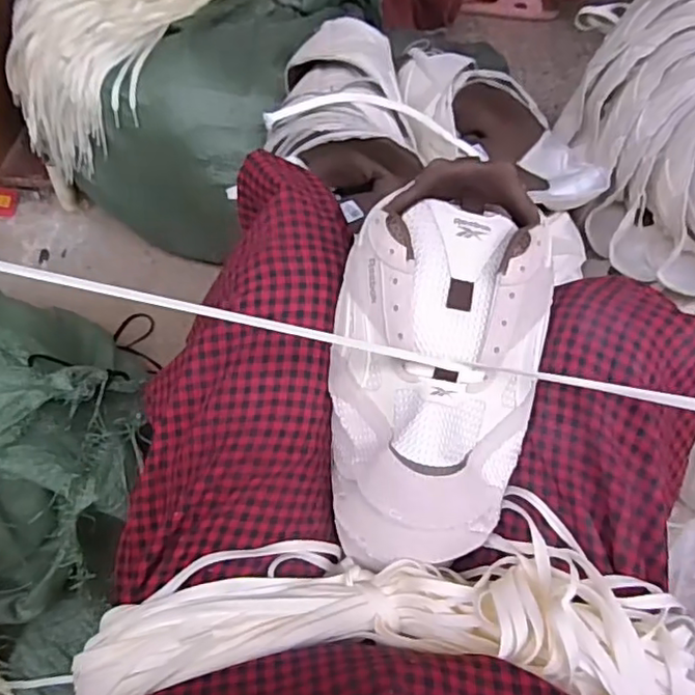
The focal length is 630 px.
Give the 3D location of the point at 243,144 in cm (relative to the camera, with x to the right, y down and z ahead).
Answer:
(-13.1, -24.1, 81.3)

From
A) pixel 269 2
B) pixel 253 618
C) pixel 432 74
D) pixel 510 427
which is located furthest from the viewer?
pixel 269 2

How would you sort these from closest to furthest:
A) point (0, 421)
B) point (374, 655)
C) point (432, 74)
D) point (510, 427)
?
1. point (374, 655)
2. point (510, 427)
3. point (0, 421)
4. point (432, 74)

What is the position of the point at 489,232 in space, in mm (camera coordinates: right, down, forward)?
(88, -68, 415)

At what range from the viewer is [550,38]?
139.9 centimetres

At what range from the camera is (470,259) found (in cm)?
40.8

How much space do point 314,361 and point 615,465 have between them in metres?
0.204

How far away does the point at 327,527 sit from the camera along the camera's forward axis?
438 millimetres

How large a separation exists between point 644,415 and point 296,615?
0.838 ft

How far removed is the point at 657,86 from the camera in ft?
2.333

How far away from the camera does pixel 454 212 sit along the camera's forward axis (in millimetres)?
417

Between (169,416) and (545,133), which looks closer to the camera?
(169,416)

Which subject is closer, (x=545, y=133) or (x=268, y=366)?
(x=268, y=366)

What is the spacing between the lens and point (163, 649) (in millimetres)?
357

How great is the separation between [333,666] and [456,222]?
0.276m

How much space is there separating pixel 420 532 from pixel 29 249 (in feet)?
2.905

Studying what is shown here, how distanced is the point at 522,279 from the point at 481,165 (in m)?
0.092

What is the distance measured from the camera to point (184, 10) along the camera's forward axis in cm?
92.3

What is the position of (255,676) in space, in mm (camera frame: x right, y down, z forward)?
(-51, 184, 328)

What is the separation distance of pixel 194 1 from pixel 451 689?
3.058 feet

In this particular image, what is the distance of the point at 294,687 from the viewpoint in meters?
0.316

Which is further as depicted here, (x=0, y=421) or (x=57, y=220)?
(x=57, y=220)

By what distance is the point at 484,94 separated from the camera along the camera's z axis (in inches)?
33.46
